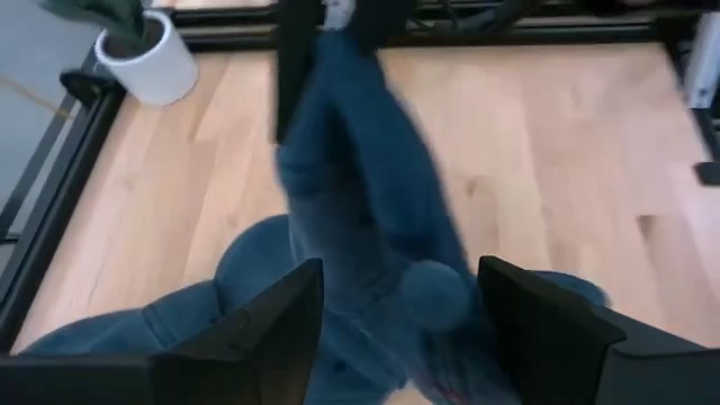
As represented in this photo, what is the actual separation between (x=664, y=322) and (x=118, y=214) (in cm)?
57.6

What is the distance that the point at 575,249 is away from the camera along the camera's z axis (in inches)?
14.27

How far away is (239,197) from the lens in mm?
420

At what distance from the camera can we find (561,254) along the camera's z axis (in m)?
0.361

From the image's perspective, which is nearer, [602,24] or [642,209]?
[642,209]

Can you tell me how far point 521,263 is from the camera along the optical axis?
0.360 metres

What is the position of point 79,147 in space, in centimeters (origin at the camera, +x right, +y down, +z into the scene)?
(-35.6, -7.3, 45.2)

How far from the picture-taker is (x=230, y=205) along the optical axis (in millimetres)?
417

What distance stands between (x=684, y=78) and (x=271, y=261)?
0.531 meters

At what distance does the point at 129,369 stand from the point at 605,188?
454mm

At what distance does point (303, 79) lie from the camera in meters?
0.103

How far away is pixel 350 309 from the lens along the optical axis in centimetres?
12.5

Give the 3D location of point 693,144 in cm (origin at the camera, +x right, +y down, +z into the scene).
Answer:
(36.9, -6.9, 40.2)

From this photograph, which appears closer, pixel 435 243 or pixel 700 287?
pixel 435 243

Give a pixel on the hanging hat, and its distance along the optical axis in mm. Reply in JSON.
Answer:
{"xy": [360, 214], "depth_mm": 114}

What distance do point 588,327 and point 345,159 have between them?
0.240ft

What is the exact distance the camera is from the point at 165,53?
0.451 m

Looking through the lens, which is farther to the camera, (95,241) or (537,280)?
(95,241)
